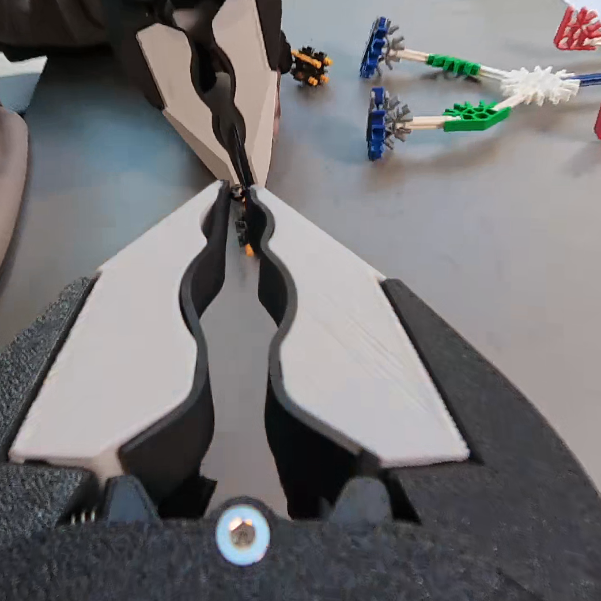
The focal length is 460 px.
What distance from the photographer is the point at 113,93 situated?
32.3 cm

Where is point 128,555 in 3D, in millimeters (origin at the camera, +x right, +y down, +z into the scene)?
(-19, 27, 52)

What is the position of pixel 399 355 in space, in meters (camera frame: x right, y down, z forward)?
(0.016, 0.008, 0.084)

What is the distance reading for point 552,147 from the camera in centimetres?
25.8

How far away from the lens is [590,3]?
327 millimetres

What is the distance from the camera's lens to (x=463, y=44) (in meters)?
0.315

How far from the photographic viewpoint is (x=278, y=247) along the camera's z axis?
0.347 feet

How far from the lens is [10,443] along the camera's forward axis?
0.210ft

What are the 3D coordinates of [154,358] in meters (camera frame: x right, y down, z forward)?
(-0.025, 0.009, 0.078)

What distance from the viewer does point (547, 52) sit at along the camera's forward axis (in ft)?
0.992

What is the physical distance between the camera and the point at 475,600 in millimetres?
54

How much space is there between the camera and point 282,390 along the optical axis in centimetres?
7.6
